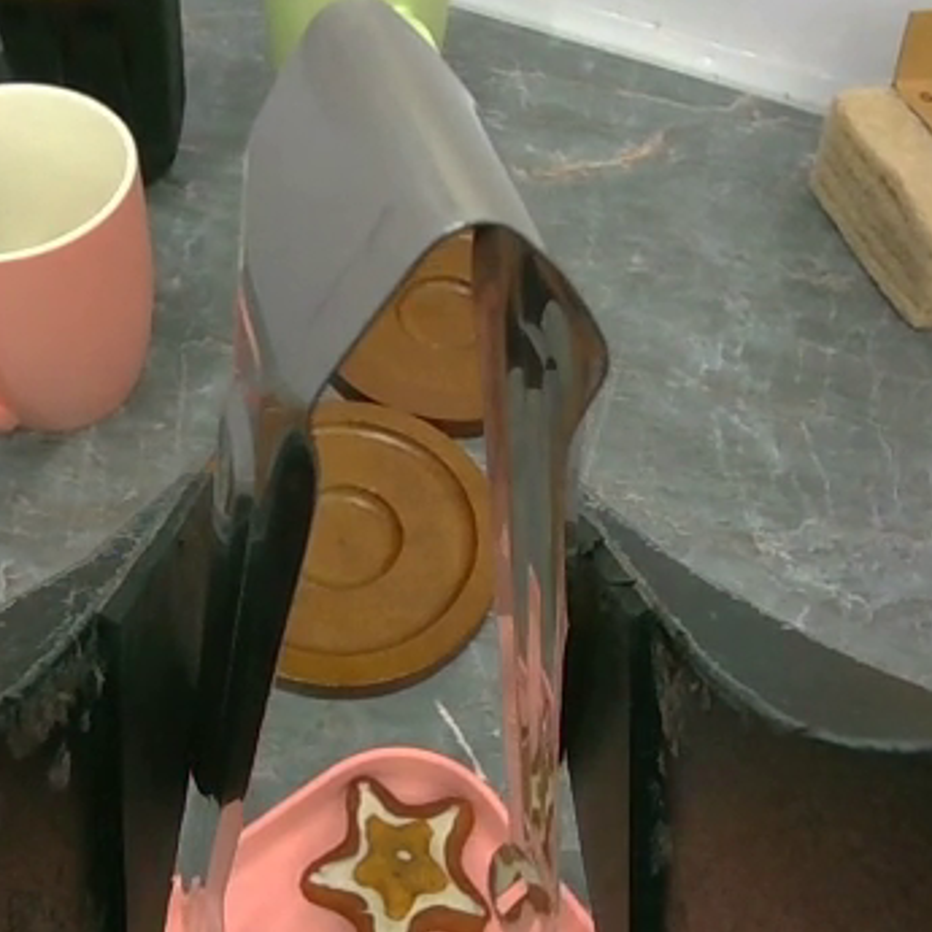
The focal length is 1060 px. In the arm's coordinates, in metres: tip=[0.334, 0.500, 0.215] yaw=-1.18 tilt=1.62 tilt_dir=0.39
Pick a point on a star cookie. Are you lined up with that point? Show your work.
Star cookie: at (398, 882)
Spot straight below the gripper: (348, 894)
Error right in the picture ≈ 0.013 m
Error up in the picture ≈ 0.002 m
Picture right, in the arm's axes = (cos(yaw), sin(yaw)) = (cos(-1.18), sin(-1.18)) = (0.381, -0.925)
Picture up, in the arm's axes = (-sin(yaw), cos(yaw)) = (0.925, 0.381)
Move = error right × picture right + error up × picture up = 0.013 × (0.381, -0.925) + 0.002 × (0.925, 0.381) = (0.007, -0.011) m
Goal = tip + move = (0.334, 0.500) + (0.007, -0.011) = (0.341, 0.489) m
Length of the move = √(0.007² + (-0.011)²) = 0.013 m
Lined up (within 0.02 m)? 0.013 < 0.02, so yes
